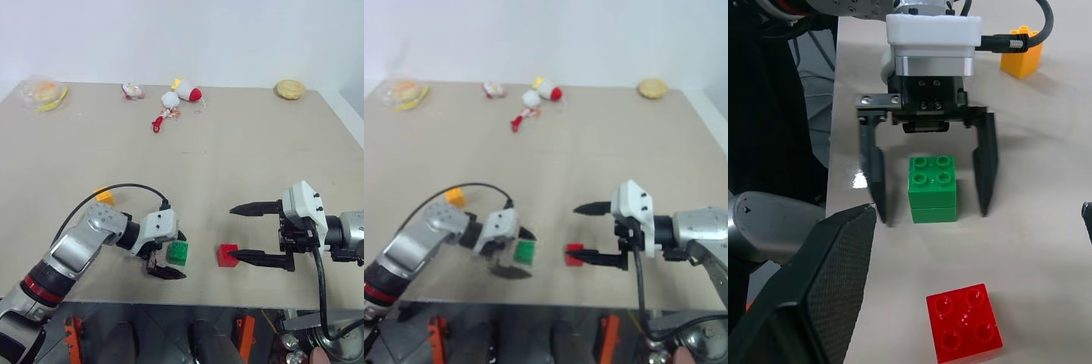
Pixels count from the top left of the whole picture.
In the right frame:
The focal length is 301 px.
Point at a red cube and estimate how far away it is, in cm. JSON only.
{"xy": [964, 324], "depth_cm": 13.6}
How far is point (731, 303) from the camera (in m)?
0.301
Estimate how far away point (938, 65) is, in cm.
16.0
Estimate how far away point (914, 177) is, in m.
0.188
